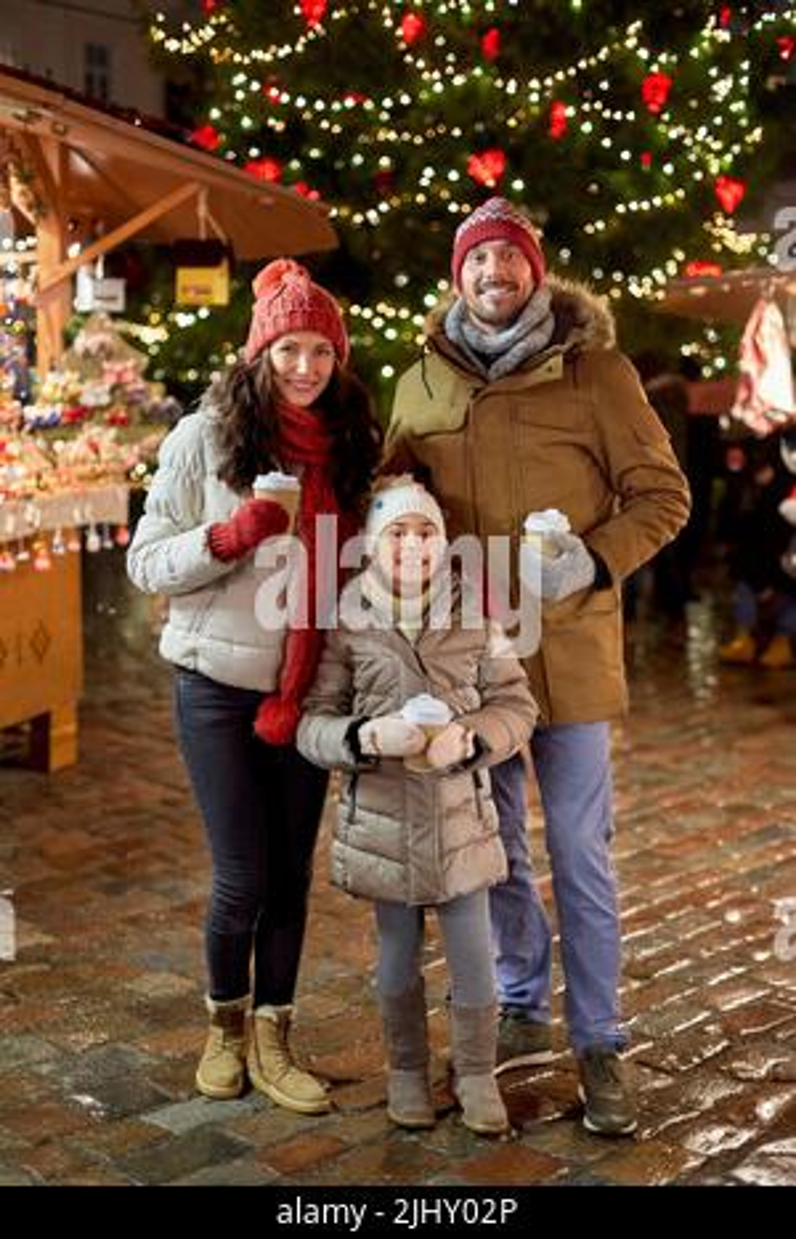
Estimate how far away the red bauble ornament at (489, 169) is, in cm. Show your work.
Edges: (489, 149), (489, 189)
Physical size ≈ 25.4 cm
Apparent size = 189 − 149 = 40 px
Focal length ≈ 1670 px
Distance from the camera = focal length × physical size / apparent size = 1670 × 25.4 / 40 = 1060.5 cm
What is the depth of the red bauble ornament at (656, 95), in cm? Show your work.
Edges: (656, 71), (656, 114)
Physical size ≈ 27.0 cm
Apparent size = 114 − 71 = 43 px
Distance from the camera = focal length × physical size / apparent size = 1670 × 27.0 / 43 = 1048.6 cm
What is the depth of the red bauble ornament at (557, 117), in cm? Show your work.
Edges: (557, 100), (557, 139)
Physical size ≈ 23.8 cm
Apparent size = 139 − 100 = 39 px
Distance from the camera = focal length × physical size / apparent size = 1670 × 23.8 / 39 = 1019.1 cm
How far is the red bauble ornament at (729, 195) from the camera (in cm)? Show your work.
Edges: (729, 175), (729, 215)
Physical size ≈ 26.8 cm
Apparent size = 215 − 175 = 40 px
Distance from the camera = focal length × physical size / apparent size = 1670 × 26.8 / 40 = 1118.9 cm
